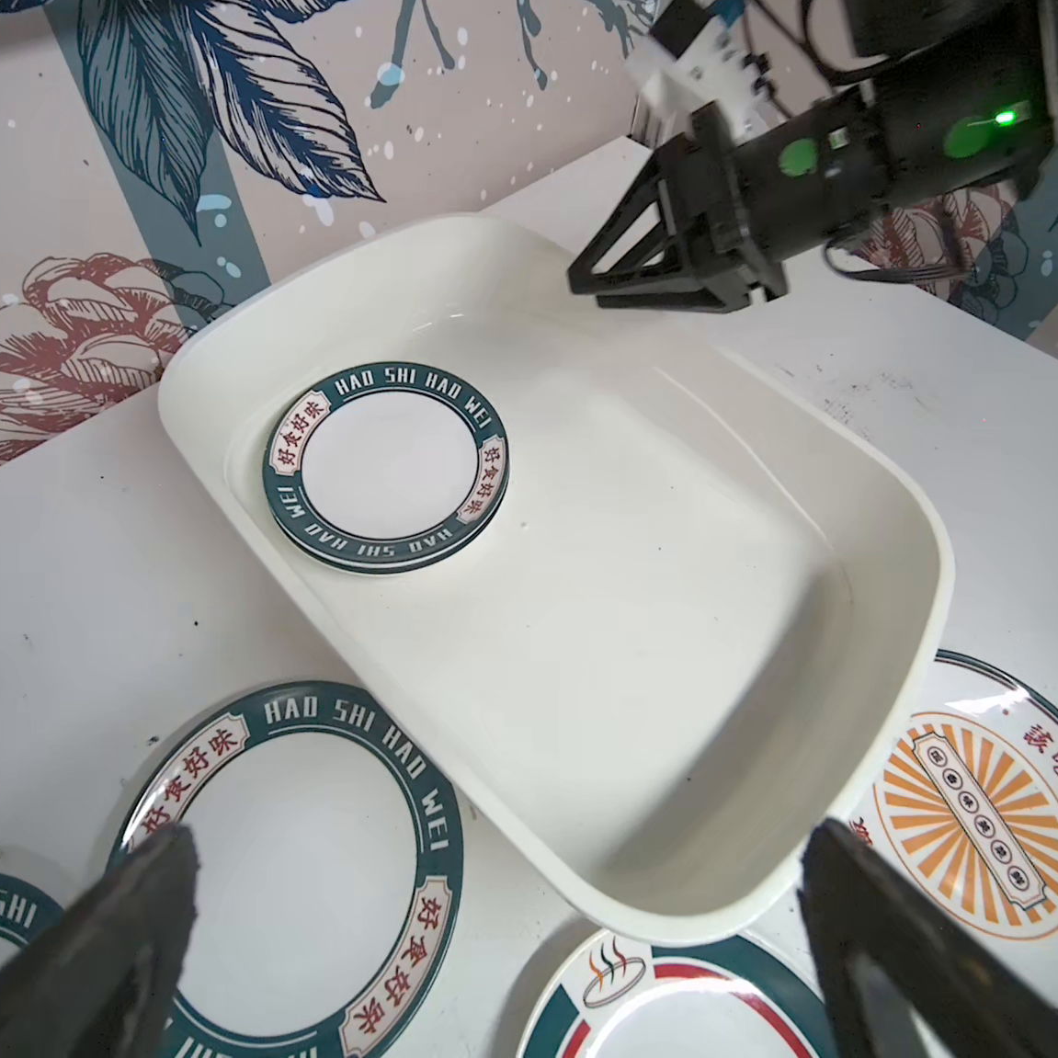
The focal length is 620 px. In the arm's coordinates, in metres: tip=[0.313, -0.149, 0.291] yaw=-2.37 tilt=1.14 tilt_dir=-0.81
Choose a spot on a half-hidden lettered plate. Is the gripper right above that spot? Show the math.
Half-hidden lettered plate: at (313, 802)
Spot straight below the gripper: (478, 974)
Gap right in the picture ≈ -0.093 m
Gap up in the picture ≈ 0.074 m
Picture right, in the arm's axes = (cos(yaw), sin(yaw)) = (cos(-2.37), sin(-2.37)) = (-0.717, -0.697)
Picture up, in the arm's axes = (-sin(yaw), cos(yaw)) = (0.697, -0.717)
Move = gap right × picture right + gap up × picture up = -0.093 × (-0.717, -0.697) + 0.074 × (0.697, -0.717) = (0.118, 0.012) m
Goal = tip + move = (0.313, -0.149) + (0.118, 0.012) = (0.431, -0.137) m
Distance to move = √(0.118² + 0.012²) = 0.119 m
Lined up (within 0.02 m)? 0.119 ≥ 0.02, so no
